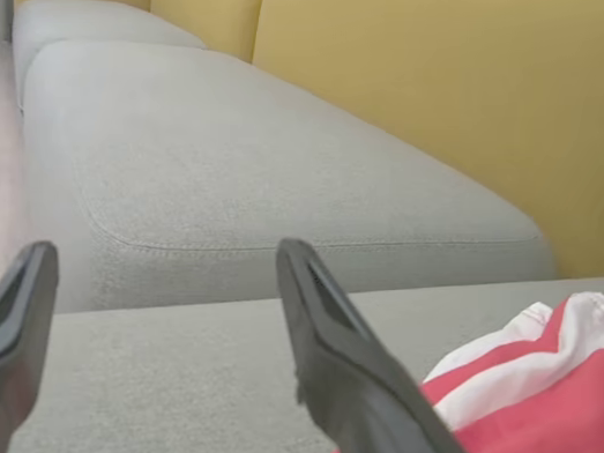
- Where in the image can you see a grey sofa seat?
= [210, 164]
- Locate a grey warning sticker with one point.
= grey warning sticker not visible
- Please report the distance between the lens and the surface at [489, 421]. Give it in cm. Roughly is fine. Digits only.
= 27
